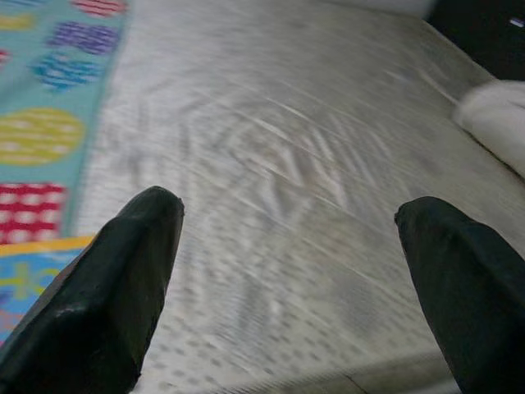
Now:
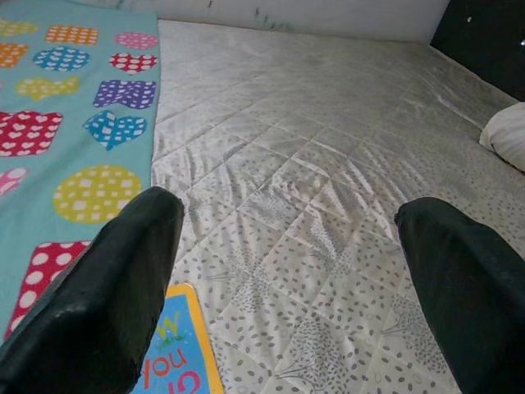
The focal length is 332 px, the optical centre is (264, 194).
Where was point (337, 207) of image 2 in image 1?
[291, 171]
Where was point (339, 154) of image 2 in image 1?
[304, 119]
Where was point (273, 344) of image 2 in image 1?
[195, 300]
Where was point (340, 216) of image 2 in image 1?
[293, 180]
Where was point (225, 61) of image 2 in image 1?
[201, 14]
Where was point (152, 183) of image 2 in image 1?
[95, 131]
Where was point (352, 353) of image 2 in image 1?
[277, 315]
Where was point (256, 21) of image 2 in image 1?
out of view
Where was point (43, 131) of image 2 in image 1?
out of view
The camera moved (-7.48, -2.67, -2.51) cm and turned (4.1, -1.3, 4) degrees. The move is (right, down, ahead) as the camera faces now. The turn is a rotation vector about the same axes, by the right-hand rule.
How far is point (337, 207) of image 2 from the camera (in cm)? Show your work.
Same point in image 1: (291, 171)
Lens distortion: small
Without the rotation = (291, 171) rotated by (-4.1, 1.3, -4) degrees = (298, 193)
Disparity in x = 298 − 337 = -39 px
Pixels from centre = 298 − 264 = 34 px
Depth = (focal length × move right − pixels from centre × move ahead) ÷ disparity = (332 × (-7.48) − 34 × (-2.51)) ÷ (-39) = (-2483.36 − (-85.34)) ÷ (-39) = -2398.02 ÷ (-39) = 61.5 cm
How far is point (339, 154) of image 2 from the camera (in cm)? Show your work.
Same point in image 1: (304, 119)
Lens distortion: small
Without the rotation = (304, 119) rotated by (-4.1, 1.3, -4) degrees = (307, 141)
Disparity in x = 307 − 339 = -32 px
Pixels from centre = 307 − 264 = 43 px
Depth = (focal length × move right − pixels from centre × move ahead) ÷ disparity = (332 × (-7.48) − 43 × (-2.51)) ÷ (-32) = (-2483.36 − (-107.93)) ÷ (-32) = -2375.43 ÷ (-32) = 74.2 cm
